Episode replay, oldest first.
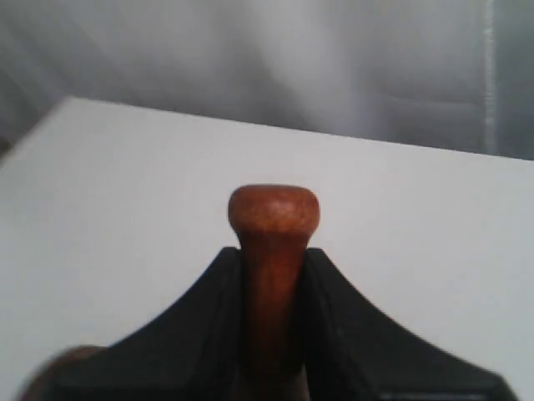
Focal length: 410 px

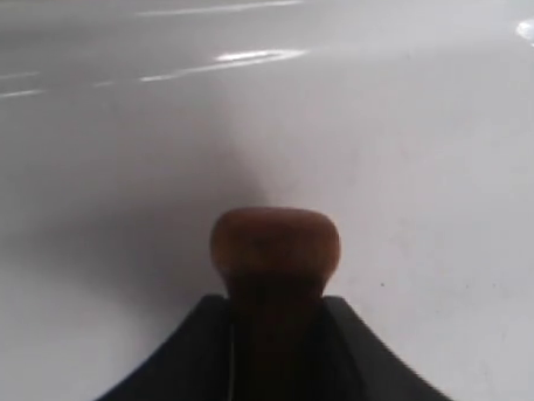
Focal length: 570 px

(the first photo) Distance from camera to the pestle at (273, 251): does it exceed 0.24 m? no
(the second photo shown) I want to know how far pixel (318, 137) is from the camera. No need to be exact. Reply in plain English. Relative to the camera, pixel (318, 137) sits at a depth of 0.15 m.
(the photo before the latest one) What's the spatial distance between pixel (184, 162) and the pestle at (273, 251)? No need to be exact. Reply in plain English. The distance of pixel (184, 162) from the pestle at (273, 251) is about 0.49 m.
